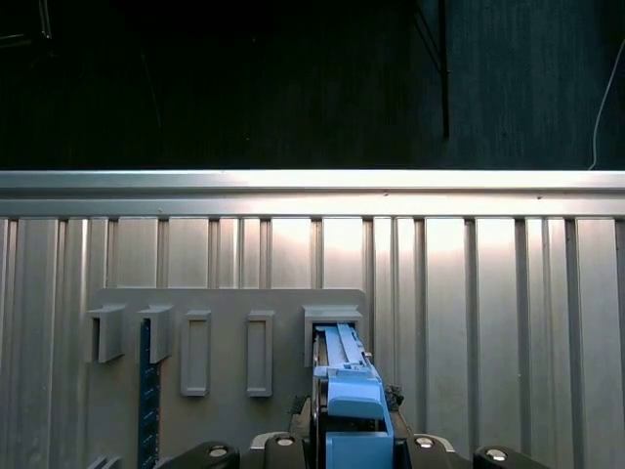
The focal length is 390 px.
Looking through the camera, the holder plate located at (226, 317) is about 11 in away.
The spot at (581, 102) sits 42 in from the camera.
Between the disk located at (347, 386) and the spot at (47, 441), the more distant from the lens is the spot at (47, 441).
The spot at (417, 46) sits 42 in from the camera.
